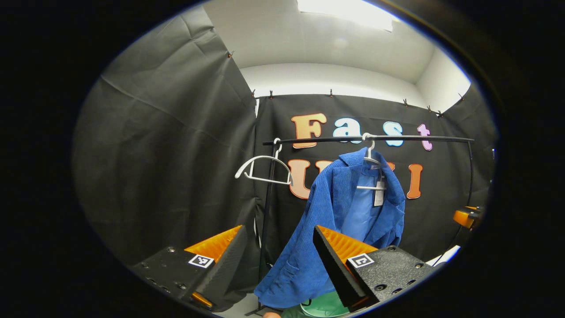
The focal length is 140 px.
i need the depth for point (219,123)
(Unit: cm) -> Somewhere near 66.2 cm.
Please report the distance between the lens and point (401,178). (Unit: cm) -> It's roughly 76.2 cm from the lens.
How far off is point (198,182) from whoever took this picture in cm? -> 51.8 cm, roughly.
How far is it from point (198,182) over to point (248,92) in cm? -> Somewhere around 88.5 cm.
Tell me how far into the scene point (393,145) sits, measured from the camera. (Unit: cm) -> 83.5 cm, roughly.
What's the range from the camera to point (248,92) in cm? -> 100.1 cm, roughly.
